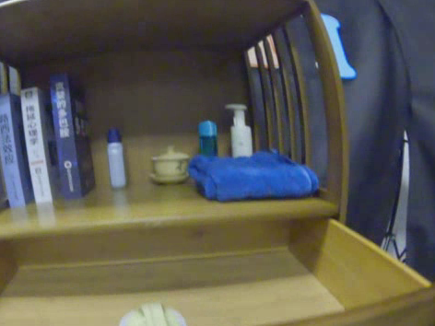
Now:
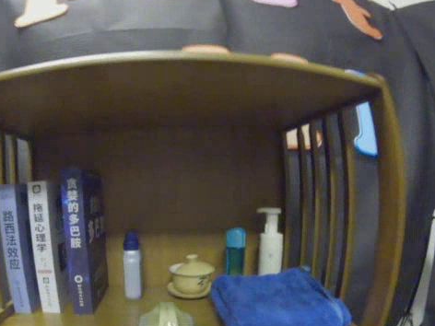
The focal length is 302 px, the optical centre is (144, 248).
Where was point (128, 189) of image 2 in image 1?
[108, 100]
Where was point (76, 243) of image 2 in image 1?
[64, 133]
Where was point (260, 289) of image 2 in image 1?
[233, 162]
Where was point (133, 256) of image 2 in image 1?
[116, 147]
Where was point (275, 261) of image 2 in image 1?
[245, 148]
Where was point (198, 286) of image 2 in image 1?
[177, 170]
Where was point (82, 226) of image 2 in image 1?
[70, 119]
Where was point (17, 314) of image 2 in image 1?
[12, 207]
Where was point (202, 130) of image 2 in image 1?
[171, 50]
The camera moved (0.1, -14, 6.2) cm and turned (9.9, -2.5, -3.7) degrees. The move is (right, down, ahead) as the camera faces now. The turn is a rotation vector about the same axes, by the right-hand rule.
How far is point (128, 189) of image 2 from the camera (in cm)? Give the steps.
Same point in image 1: (108, 100)
Lens distortion: too large to triangulate
Estimated depth ≈ 60.8 cm
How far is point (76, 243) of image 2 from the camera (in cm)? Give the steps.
Same point in image 1: (64, 133)
Lens distortion: too large to triangulate
Estimated depth ≈ 45.9 cm
